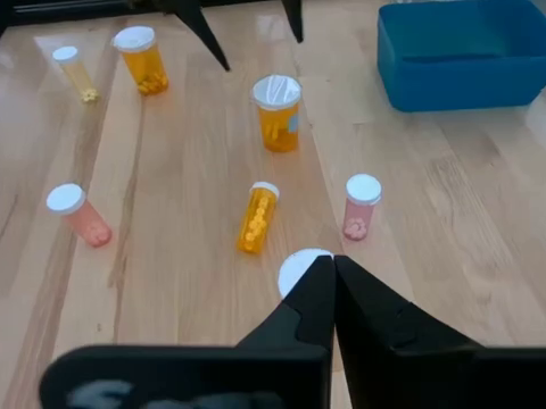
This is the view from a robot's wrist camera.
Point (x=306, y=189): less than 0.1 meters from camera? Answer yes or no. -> No.
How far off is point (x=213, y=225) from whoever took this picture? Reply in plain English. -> The camera is 0.340 meters from point (x=213, y=225).
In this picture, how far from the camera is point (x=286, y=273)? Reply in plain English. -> It's 0.235 meters away.
